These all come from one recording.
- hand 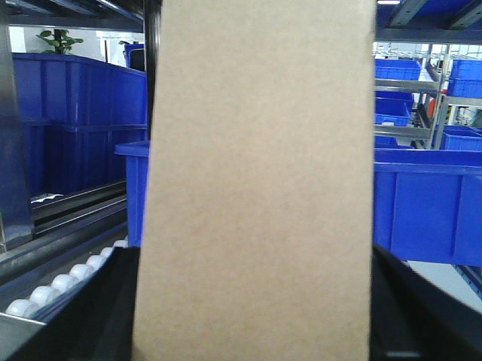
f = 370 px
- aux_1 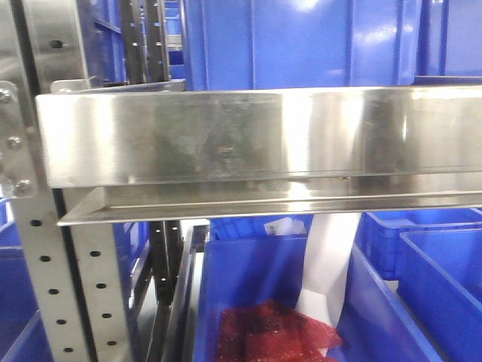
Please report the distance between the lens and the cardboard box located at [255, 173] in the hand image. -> 8.1 cm
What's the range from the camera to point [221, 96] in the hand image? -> 8.2 cm
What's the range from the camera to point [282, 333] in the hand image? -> 7.9 cm
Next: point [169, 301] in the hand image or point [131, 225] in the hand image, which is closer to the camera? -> Point [169, 301] in the hand image
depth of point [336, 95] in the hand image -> 8.0 cm
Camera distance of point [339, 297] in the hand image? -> 7.8 cm
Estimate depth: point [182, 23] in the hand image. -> 8.4 cm
